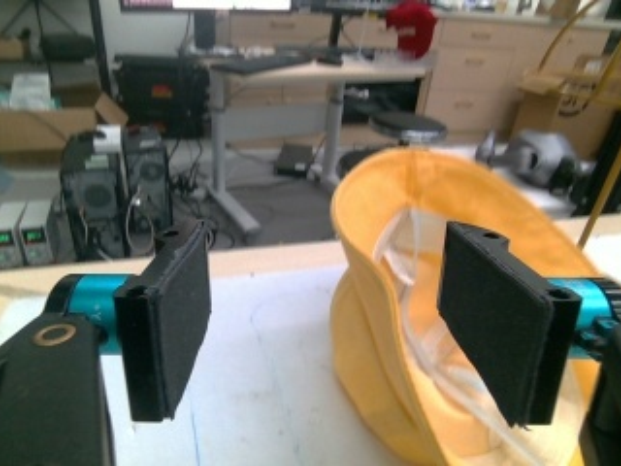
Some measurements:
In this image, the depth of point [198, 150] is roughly 2.61 m.
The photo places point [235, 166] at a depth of 2.38 m.
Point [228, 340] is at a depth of 0.30 m.
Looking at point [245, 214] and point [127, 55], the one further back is point [127, 55].
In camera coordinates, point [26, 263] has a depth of 1.36 m.
